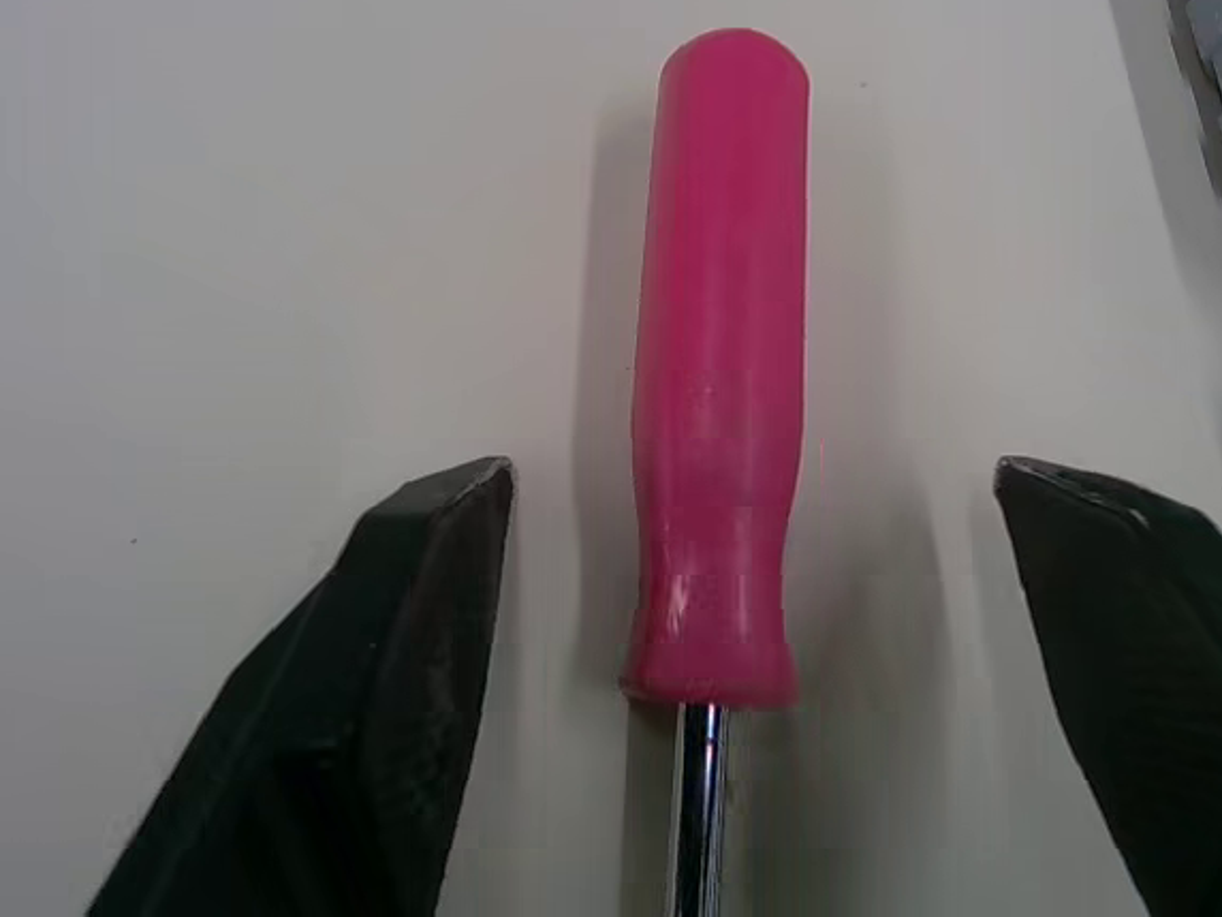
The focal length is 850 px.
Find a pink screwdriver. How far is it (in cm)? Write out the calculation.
Location: (718, 360)
Endpoints: (633, 470), (798, 475)
Size in the image = sqrt((798 - 633)^2 + (475 - 470)^2) = 165 px
Physical size: about 1.9 cm
Depth = focal length * physical size / size in the image = 850 * 1.9 / 165 = 9.8 cm
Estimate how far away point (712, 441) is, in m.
0.09
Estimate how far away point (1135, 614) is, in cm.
7.2
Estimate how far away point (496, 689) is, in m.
0.10
